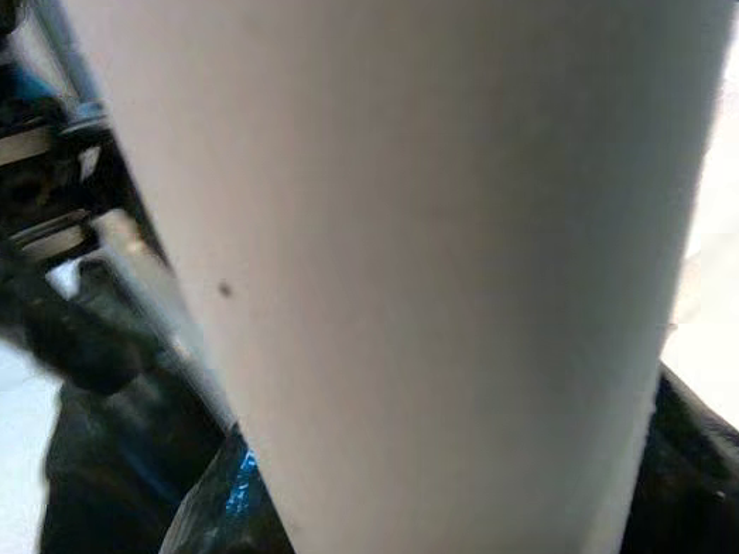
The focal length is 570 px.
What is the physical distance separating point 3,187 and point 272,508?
136 mm

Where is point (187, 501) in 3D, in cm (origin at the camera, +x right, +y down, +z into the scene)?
(-2.1, 2.6, 6.6)

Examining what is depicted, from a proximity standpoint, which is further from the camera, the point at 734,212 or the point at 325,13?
the point at 734,212

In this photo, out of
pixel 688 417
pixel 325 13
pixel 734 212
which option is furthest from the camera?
pixel 734 212

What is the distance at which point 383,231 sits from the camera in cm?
4.7

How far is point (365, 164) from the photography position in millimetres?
44

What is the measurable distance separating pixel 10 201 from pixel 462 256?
15.1 centimetres

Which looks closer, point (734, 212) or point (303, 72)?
point (303, 72)

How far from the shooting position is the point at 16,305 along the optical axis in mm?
118

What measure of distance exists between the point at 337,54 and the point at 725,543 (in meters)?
0.058

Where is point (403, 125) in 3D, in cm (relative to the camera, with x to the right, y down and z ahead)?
(0.3, -1.1, 4.3)

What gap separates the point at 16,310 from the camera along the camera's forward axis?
118 mm

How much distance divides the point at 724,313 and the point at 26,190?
264mm

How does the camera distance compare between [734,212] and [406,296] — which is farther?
[734,212]

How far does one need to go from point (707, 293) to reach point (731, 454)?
22.4 cm

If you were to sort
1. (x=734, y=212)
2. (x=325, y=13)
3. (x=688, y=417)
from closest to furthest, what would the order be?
(x=325, y=13)
(x=688, y=417)
(x=734, y=212)

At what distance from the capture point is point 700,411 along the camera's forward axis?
2.49 inches

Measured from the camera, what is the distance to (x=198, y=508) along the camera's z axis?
0.061m

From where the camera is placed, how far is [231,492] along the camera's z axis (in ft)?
0.200

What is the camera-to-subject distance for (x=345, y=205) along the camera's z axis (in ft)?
0.151

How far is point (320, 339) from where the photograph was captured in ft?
0.172

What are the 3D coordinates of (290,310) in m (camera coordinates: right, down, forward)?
(-0.007, 0.003, 0.052)
